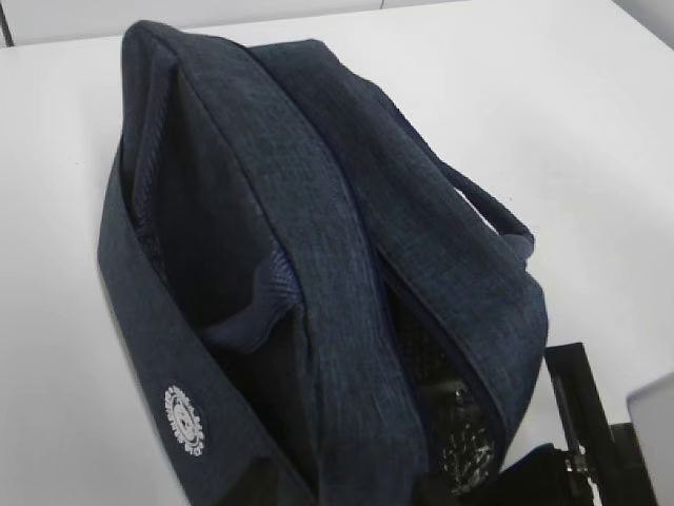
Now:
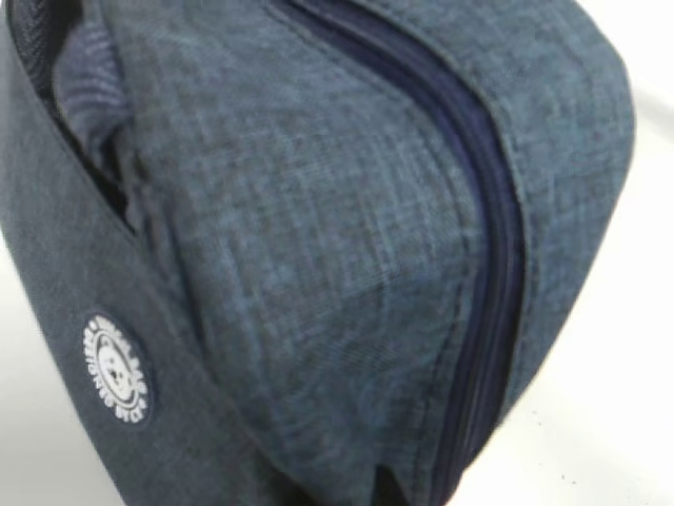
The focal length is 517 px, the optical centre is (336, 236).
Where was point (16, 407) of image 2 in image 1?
[134, 441]
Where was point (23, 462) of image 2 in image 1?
[138, 480]
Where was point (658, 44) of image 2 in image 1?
out of view
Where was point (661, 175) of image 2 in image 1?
[652, 284]
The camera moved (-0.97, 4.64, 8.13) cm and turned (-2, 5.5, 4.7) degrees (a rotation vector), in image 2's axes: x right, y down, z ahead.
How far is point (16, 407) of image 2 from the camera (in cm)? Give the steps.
In image 1: (134, 441)
Lens distortion: small
With the camera's turn undone = (134, 441) rotated by (2, -5.5, -4.7) degrees = (95, 447)
Disparity in x = 95 - 16 = 79 px
Pixels from centre = 95 - 336 = -241 px
Depth = (focal length · move right - pixels from centre · move ahead) / disparity = (517 · (-0.97) - (-241) · 8.13) / 79 = (-501.49 - (-1959.33)) / 79 = 1457.84 / 79 = 18.5 cm
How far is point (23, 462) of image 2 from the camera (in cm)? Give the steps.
In image 1: (138, 480)
Lens distortion: small
With the camera's turn undone = (138, 480) rotated by (2, -5.5, -4.7) degrees = (104, 485)
Disparity in x = 104 - 23 = 81 px
Pixels from centre = 104 - 336 = -232 px
Depth = (focal length · move right - pixels from centre · move ahead) / disparity = (517 · (-0.97) - (-232) · 8.13) / 81 = (-501.49 - (-1886.16)) / 81 = 1384.67 / 81 = 17.1 cm
